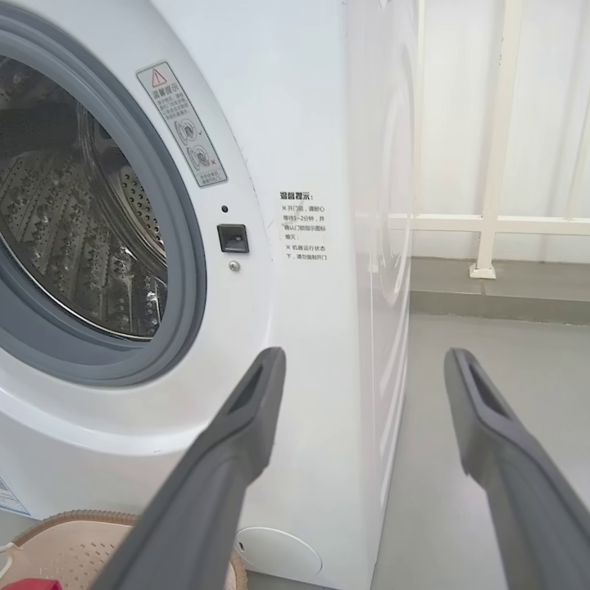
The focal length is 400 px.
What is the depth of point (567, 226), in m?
1.111
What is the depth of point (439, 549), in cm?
56.9
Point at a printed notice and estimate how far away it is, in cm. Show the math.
Pixel: (303, 210)
Edges: (304, 191), (304, 260)
Span in the image = 260 - 191 = 69 px
Actual span ≈ 4.6 cm
Depth = focal length * actual span / span in the image = 400 * 4.6 / 69 = 26.7 cm
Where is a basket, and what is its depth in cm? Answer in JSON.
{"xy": [62, 550], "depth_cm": 47.7}
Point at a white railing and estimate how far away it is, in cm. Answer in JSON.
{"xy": [488, 224], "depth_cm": 114.2}
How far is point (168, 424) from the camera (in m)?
0.432
